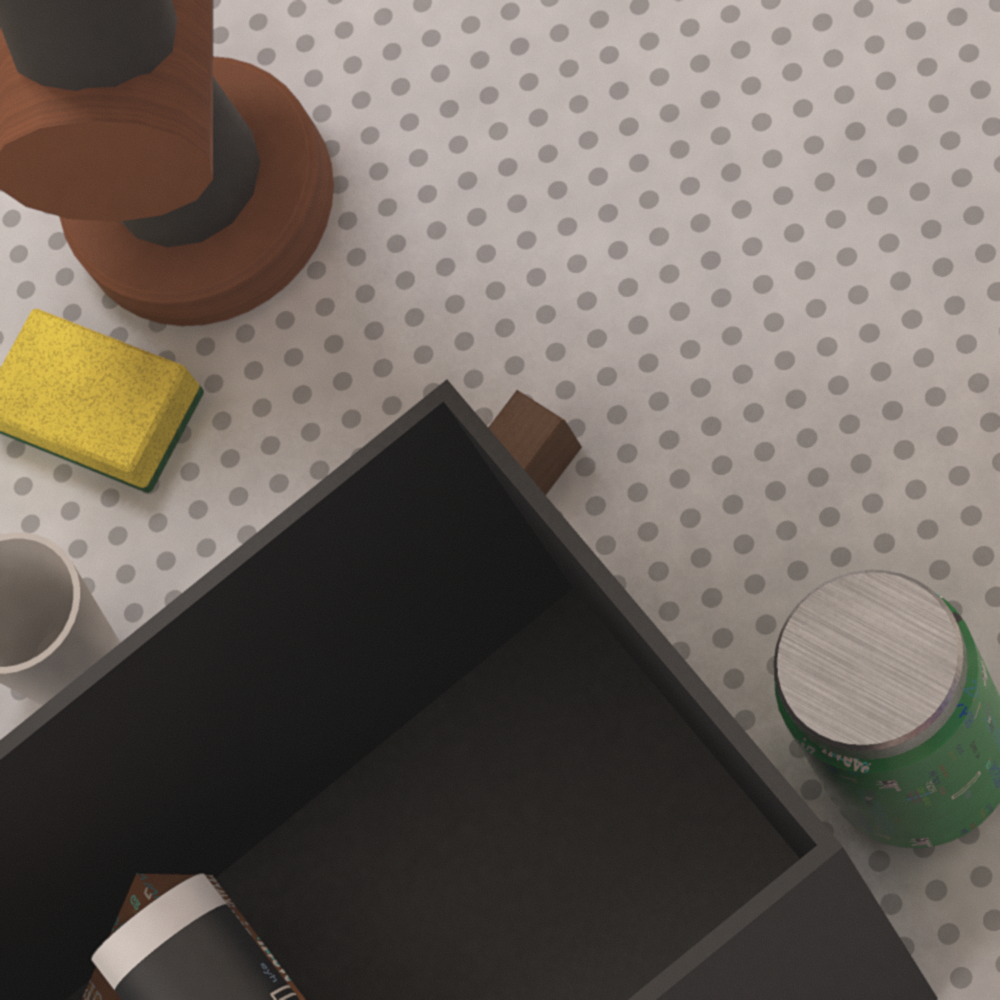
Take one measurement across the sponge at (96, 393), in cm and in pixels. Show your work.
True size ~ 6.1 cm
Endpoints: (69, 461), (118, 340)
Size in pixels = sqrt((118 - 69)**2 + (461 - 340)**2) = 131 px
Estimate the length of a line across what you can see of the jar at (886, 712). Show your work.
True size ~ 8.1 cm
Endpoints: (804, 753), (984, 664)
Size in pixels = sqrt((984 - 804)**2 + (753 - 664)**2) = 201 px
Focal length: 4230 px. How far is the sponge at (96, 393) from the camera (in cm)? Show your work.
Distance from the camera = focal length * true size / size in pixels = 4230 * 6.1 / 131 = 197.0 cm
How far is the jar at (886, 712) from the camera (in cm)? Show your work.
Distance from the camera = focal length * true size / size in pixels = 4230 * 8.1 / 201 = 170.5 cm
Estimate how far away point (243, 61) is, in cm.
200.4
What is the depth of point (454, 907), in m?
1.850
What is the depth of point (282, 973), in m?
1.759
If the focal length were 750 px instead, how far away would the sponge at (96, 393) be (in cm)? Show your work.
Distance from the camera = focal length * true size / size in pixels = 750 * 6.1 / 131 = 34.9 cm
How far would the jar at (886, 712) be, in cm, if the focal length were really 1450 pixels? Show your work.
Distance from the camera = focal length * true size / size in pixels = 1450 * 8.1 / 201 = 58.4 cm
